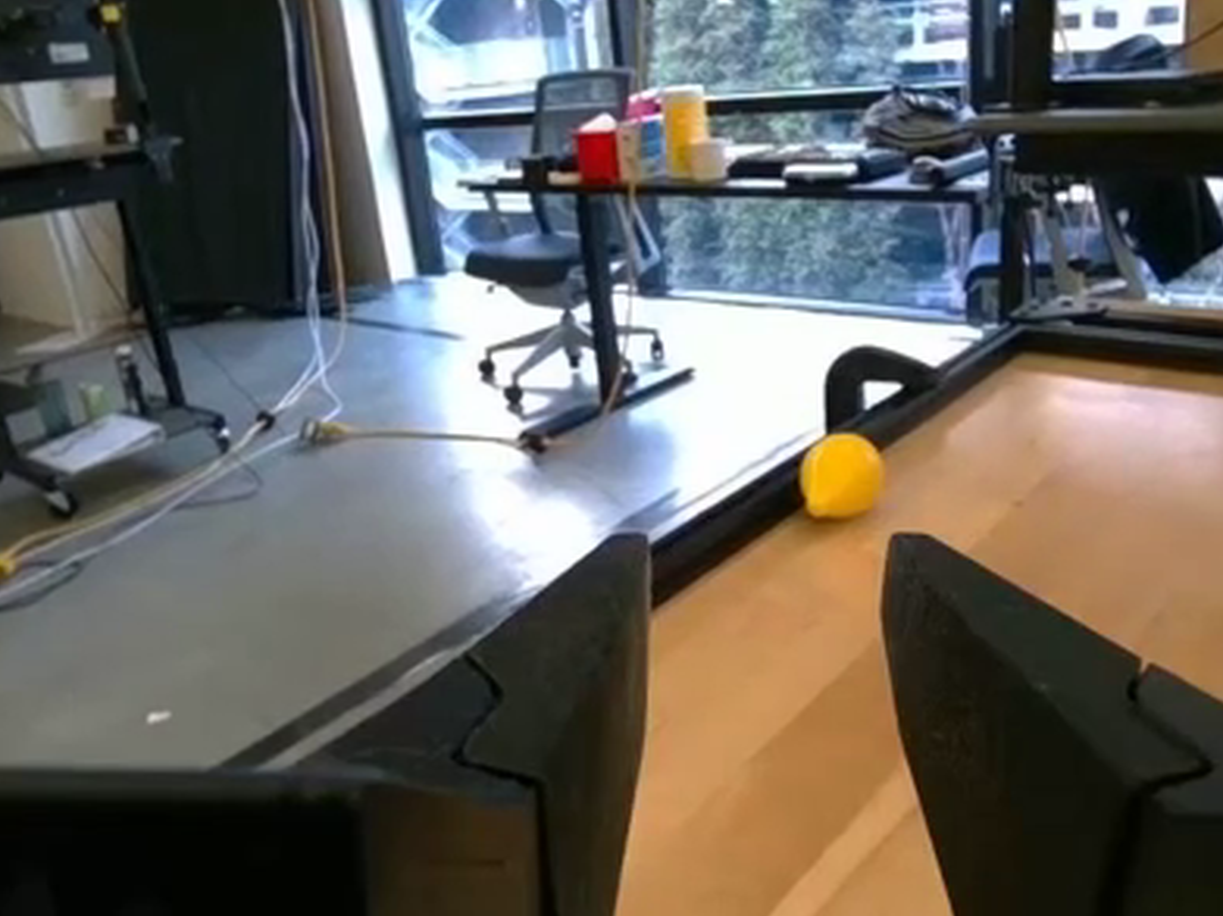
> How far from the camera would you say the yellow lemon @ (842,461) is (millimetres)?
I'd say 523 millimetres.
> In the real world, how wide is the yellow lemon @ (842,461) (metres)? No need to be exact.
Just about 0.04 metres.
